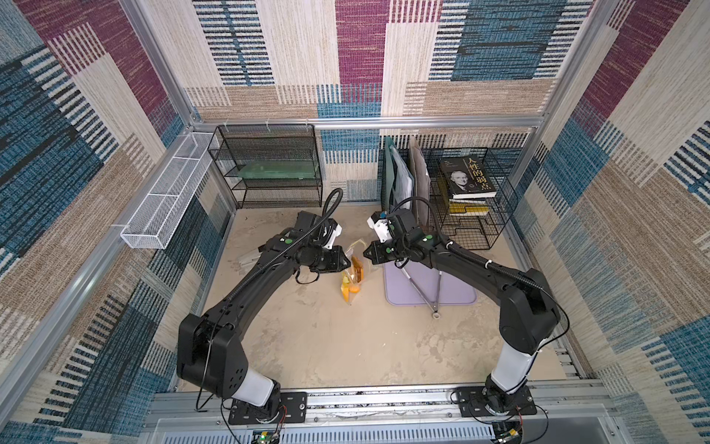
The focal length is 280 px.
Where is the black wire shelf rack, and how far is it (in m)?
(264, 166), 0.988 m
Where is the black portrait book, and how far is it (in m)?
(466, 178), 0.996 m
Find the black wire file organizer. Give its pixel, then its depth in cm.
(479, 189), 95.4 cm
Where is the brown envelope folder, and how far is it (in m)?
(420, 187), 1.024 m
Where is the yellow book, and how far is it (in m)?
(464, 207), 0.923 m
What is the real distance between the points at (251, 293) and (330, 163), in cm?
73.9
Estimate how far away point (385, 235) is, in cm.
80.3
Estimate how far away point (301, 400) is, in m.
0.756
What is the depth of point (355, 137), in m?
1.028
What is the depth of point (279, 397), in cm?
68.3
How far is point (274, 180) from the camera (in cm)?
117.4
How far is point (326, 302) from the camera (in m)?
0.945
